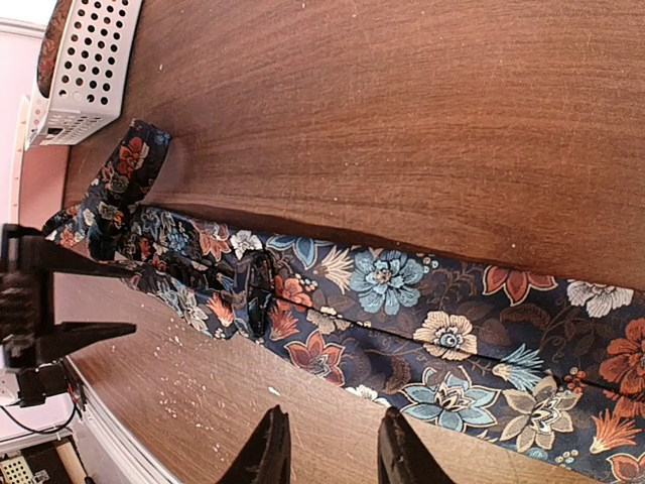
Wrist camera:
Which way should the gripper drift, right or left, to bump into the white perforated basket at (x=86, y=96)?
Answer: Left
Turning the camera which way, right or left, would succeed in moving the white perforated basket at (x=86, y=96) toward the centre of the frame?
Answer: Left
